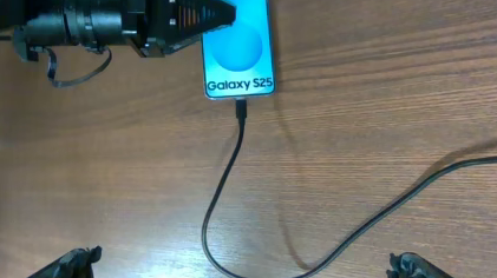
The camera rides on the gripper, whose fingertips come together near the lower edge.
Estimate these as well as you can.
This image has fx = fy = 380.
1. How far to the left or right of where the gripper is pointing is the charger at pixel <241, 113>? Use a full sentence.
The left/right displacement of the charger at pixel <241, 113> relative to the tool tip is 2 millimeters right.
2. How far ahead of the fingertips, along the approach axis, is the charger at pixel <241, 113>? Use a full sentence.
The forward distance from the fingertips along the approach axis to the charger at pixel <241, 113> is 304 millimeters.
